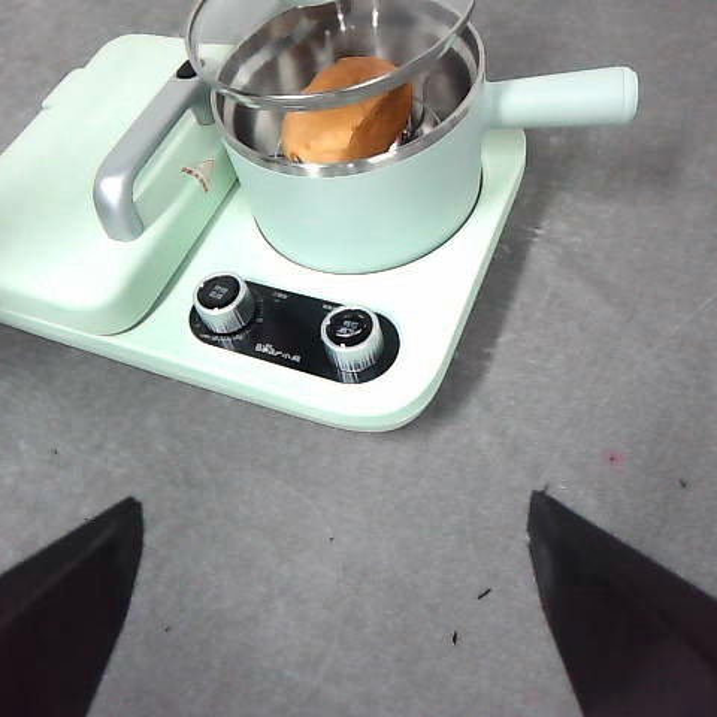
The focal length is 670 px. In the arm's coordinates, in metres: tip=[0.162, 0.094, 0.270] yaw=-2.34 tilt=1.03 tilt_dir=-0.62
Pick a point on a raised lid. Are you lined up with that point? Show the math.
Raised lid: at (338, 47)
Going straight down, the gripper lands: below the image
Gap right in the image ≈ -0.024 m
Gap up in the image ≈ 0.350 m
Image right, in the arm's axes = (cos(yaw), sin(yaw)) = (cos(-2.34), sin(-2.34)) = (-0.696, -0.718)
Image up, in the arm's axes = (-sin(yaw), cos(yaw)) = (0.718, -0.696)
Move = gap right · image right + gap up · image up = -0.024 · (-0.696, -0.718) + 0.350 · (0.718, -0.696) = (0.268, -0.226) m
Target = tip + move = (0.162, 0.094) + (0.268, -0.226) = (0.430, -0.132) m
Distance to move = √(0.268² + (-0.226)²) = 0.351 m
Lined up (within 0.02 m)? 0.351 ≥ 0.02, so no
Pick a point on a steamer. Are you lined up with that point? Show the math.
Steamer: at (368, 202)
Going straight down, the gripper lands: below the image
Gap right in the image ≈ -0.012 m
Gap up in the image ≈ 0.233 m
Image right, in the arm's axes = (cos(yaw), sin(yaw)) = (cos(-2.34), sin(-2.34)) = (-0.696, -0.718)
Image up, in the arm's axes = (-sin(yaw), cos(yaw)) = (0.718, -0.696)
Move = gap right · image right + gap up · image up = -0.012 · (-0.696, -0.718) + 0.233 · (0.718, -0.696) = (0.176, -0.154) m
Target = tip + move = (0.162, 0.094) + (0.176, -0.154) = (0.338, -0.060) m
Distance to move = √(0.176² + (-0.154)²) = 0.234 m
Lined up (within 0.02 m)? 0.234 ≥ 0.02, so no
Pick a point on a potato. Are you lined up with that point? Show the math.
Potato: at (347, 109)
Going straight down, the gripper lands: below the image
Gap right in the image ≈ -0.019 m
Gap up in the image ≈ 0.281 m
Image right, in the arm's axes = (cos(yaw), sin(yaw)) = (cos(-2.34), sin(-2.34)) = (-0.696, -0.718)
Image up, in the arm's axes = (-sin(yaw), cos(yaw)) = (0.718, -0.696)
Move = gap right · image right + gap up · image up = -0.019 · (-0.696, -0.718) + 0.281 · (0.718, -0.696) = (0.215, -0.182) m
Target = tip + move = (0.162, 0.094) + (0.215, -0.182) = (0.377, -0.088) m
Distance to move = √(0.215² + (-0.182)²) = 0.282 m
Lined up (within 0.02 m)? 0.282 ≥ 0.02, so no
